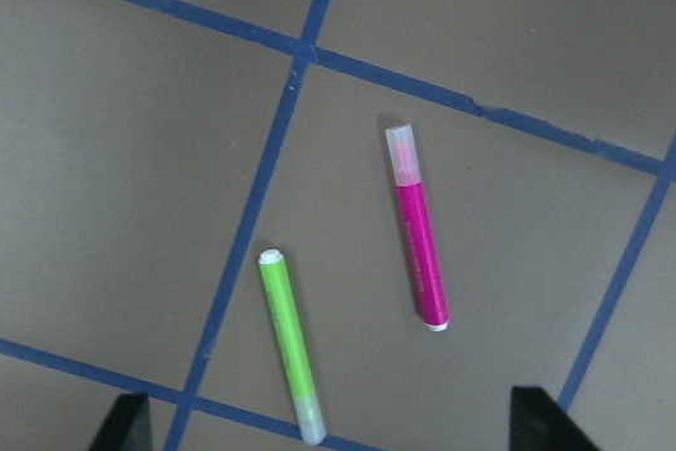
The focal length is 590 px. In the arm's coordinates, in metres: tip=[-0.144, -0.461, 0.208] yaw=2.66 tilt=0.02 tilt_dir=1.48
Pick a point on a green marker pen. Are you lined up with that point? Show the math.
Green marker pen: at (273, 263)
Spot straight below the gripper: (300, 238)
Gap right in the image ≈ -0.018 m
Gap up in the image ≈ -0.011 m
Image right, in the arm's axes = (cos(yaw), sin(yaw)) = (cos(2.66), sin(2.66)) = (-0.886, 0.463)
Image up, in the arm's axes = (-sin(yaw), cos(yaw)) = (-0.463, -0.886)
Move = gap right × image right + gap up × image up = -0.018 × (-0.886, 0.463) + (-0.011) × (-0.463, -0.886) = (0.021, 0.001) m
New position = tip + move = (-0.144, -0.461) + (0.021, 0.001) = (-0.123, -0.460) m
Distance to move = √(0.021² + 0.001²) = 0.021 m
Lined up (within 0.02 m)? 0.021 ≥ 0.02, so no
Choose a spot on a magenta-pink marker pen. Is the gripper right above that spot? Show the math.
Magenta-pink marker pen: at (428, 286)
Spot straight below the gripper: (300, 238)
Gap right in the image ≈ 0.077 m
Gap up in the image ≈ -0.029 m
Image right, in the arm's axes = (cos(yaw), sin(yaw)) = (cos(2.66), sin(2.66)) = (-0.886, 0.463)
Image up, in the arm's axes = (-sin(yaw), cos(yaw)) = (-0.463, -0.886)
Move = gap right × image right + gap up × image up = 0.077 × (-0.886, 0.463) + (-0.029) × (-0.463, -0.886) = (-0.055, 0.061) m
New position = tip + move = (-0.144, -0.461) + (-0.055, 0.061) = (-0.199, -0.400) m
Distance to move = √((-0.055)² + 0.061²) = 0.082 m
Lined up (within 0.02 m)? 0.082 ≥ 0.02, so no
